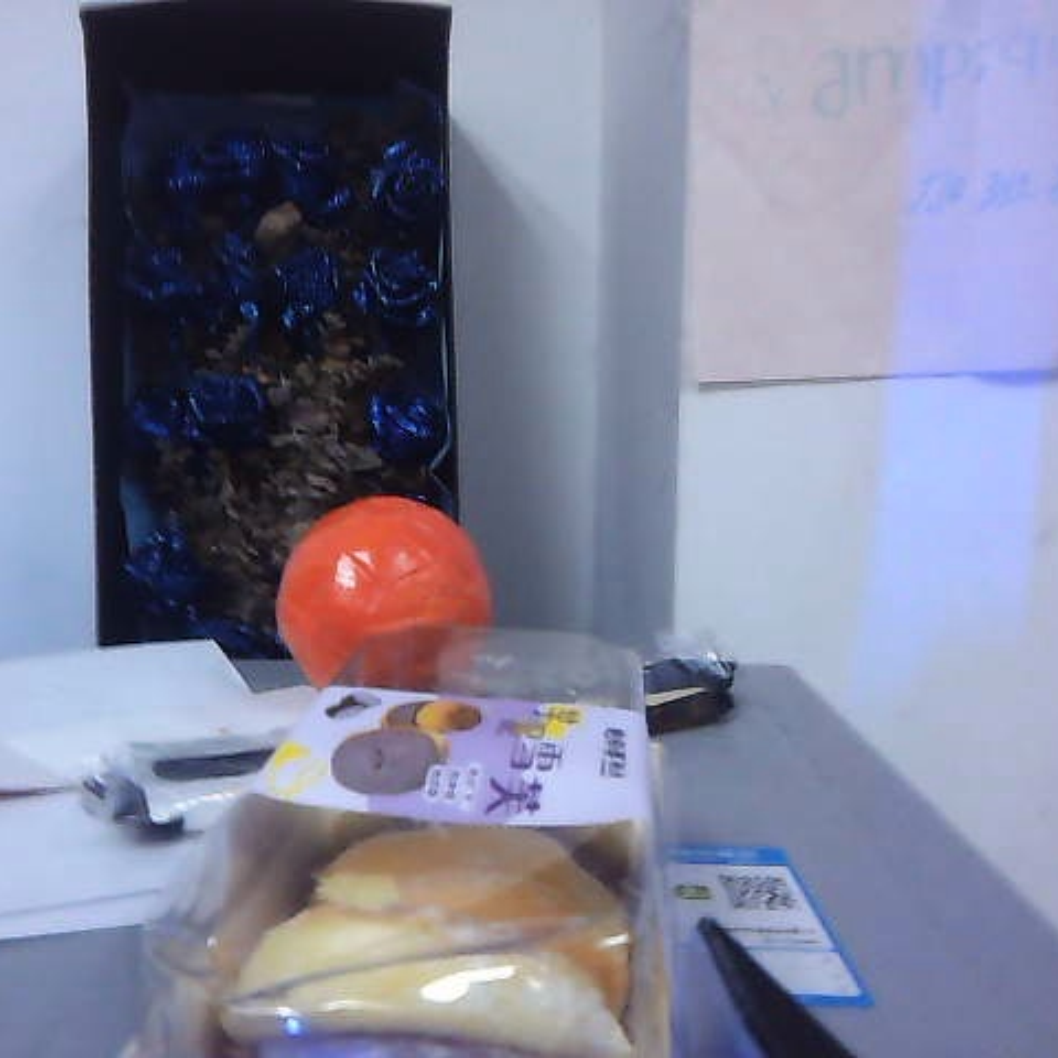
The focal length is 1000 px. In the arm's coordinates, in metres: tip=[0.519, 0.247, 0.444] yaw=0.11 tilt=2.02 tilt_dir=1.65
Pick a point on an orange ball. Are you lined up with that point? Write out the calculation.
Orange ball: pixel (386, 591)
Spot straight below the gripper: below the picture
Offset right in the picture: about 0.003 m
Offset up in the picture: about 0.238 m
Picture right, in the arm's axes = (cos(yaw), sin(yaw)) = (cos(0.11), sin(0.11)) = (0.994, 0.110)
Picture up, in the arm's axes = (-sin(yaw), cos(yaw)) = (-0.110, 0.994)
Move = offset right * picture right + offset up * picture up = 0.003 * (0.994, 0.110) + 0.238 * (-0.110, 0.994) = (-0.023, 0.237) m
Goal = tip + move = (0.519, 0.247) + (-0.023, 0.237) = (0.496, 0.484) m
Distance to move = sqrt((-0.023)^2 + 0.237^2) = 0.238 m
Lined up (within 0.02 m)? 0.238 >= 0.02, so no
